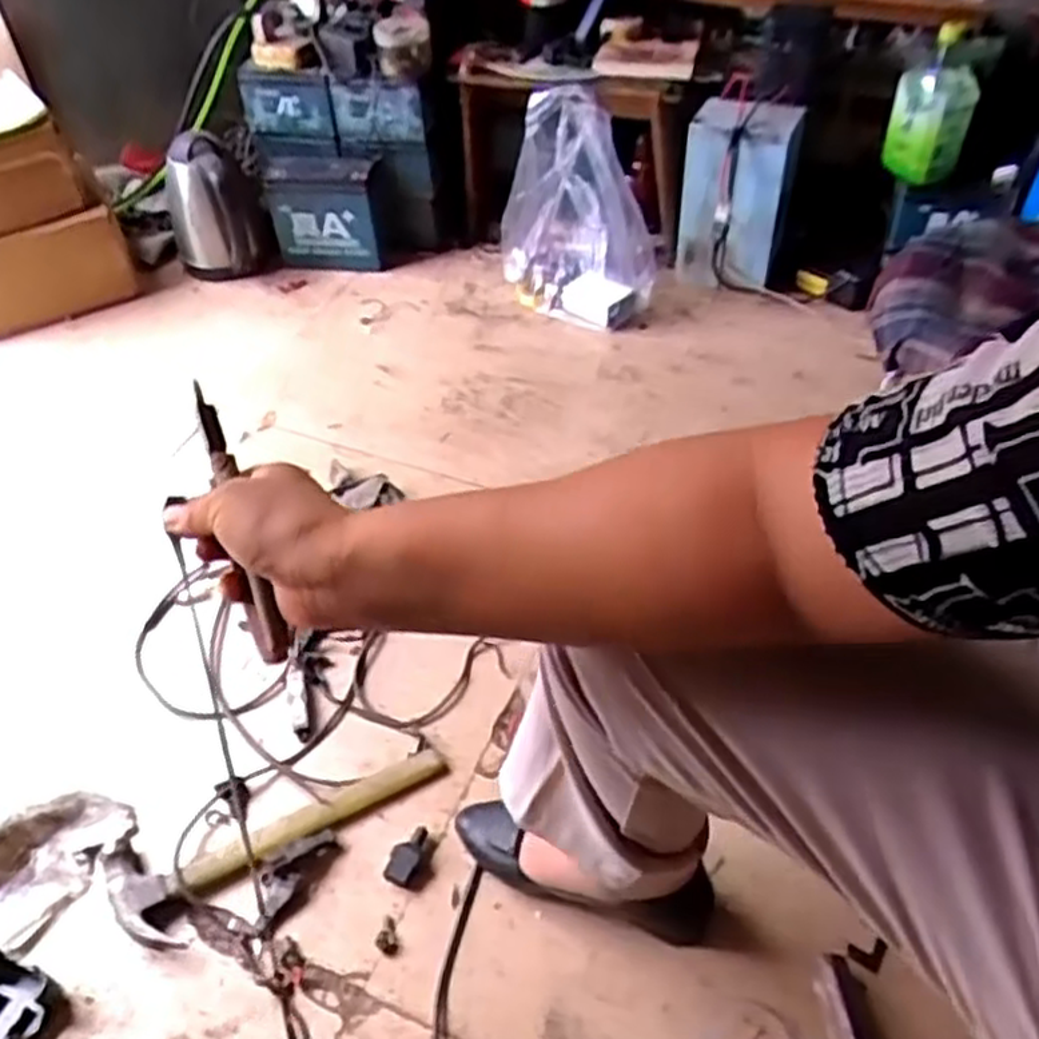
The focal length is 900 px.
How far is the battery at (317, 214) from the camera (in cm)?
155.8
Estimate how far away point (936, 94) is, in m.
1.303
